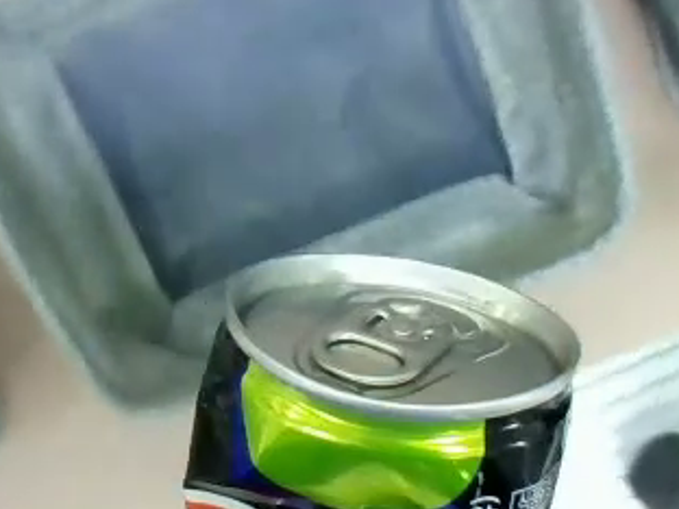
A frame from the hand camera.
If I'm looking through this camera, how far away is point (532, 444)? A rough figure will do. 10 centimetres.
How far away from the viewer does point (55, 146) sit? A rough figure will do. 39 centimetres.
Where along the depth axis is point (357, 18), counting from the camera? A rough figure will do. 40 centimetres.
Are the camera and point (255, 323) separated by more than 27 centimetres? No.
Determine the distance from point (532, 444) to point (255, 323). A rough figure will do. 4 centimetres.
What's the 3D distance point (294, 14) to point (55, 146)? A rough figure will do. 14 centimetres.
